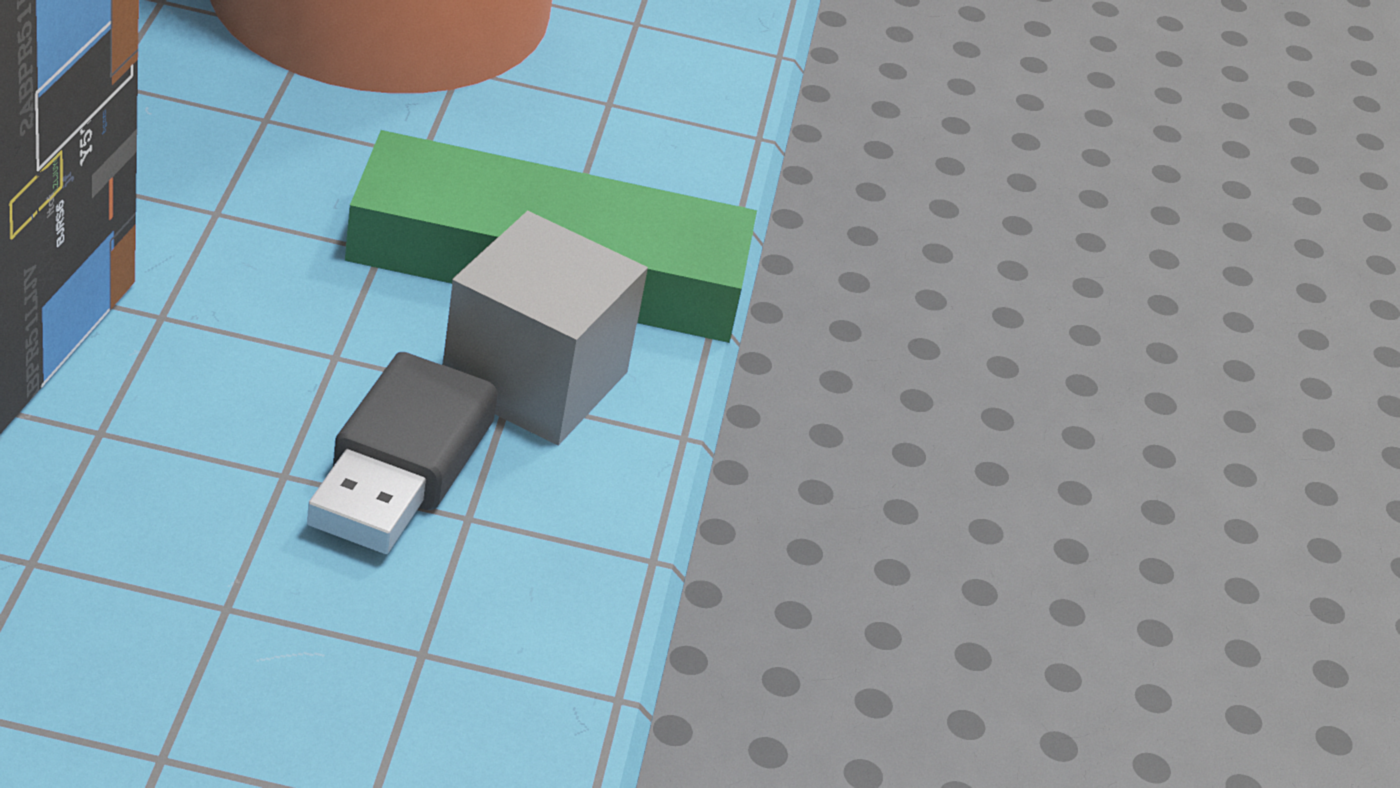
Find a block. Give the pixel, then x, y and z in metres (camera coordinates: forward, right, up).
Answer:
[484,194], at (0.376, -0.033, 0.031)

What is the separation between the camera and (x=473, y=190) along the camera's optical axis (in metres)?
0.376

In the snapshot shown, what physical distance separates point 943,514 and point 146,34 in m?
1.214

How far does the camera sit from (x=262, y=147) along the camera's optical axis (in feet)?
1.291

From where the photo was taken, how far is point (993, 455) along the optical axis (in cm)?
164.2

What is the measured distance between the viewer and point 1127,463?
5.442 ft

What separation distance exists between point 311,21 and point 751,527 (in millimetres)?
1164

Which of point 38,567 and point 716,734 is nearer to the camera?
point 38,567

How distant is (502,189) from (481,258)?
0.031 meters

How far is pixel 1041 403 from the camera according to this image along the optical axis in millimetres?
1691

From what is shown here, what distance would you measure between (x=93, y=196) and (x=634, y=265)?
76 millimetres

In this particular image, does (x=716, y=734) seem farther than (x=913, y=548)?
No

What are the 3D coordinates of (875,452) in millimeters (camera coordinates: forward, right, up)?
(1625, 116, -39)

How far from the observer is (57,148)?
12.67 inches

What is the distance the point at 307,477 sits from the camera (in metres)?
0.340

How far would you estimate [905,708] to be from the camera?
4.788 feet

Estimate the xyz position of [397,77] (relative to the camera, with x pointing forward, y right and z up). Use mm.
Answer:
(408, -50, 53)

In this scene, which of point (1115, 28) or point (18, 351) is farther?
point (1115, 28)
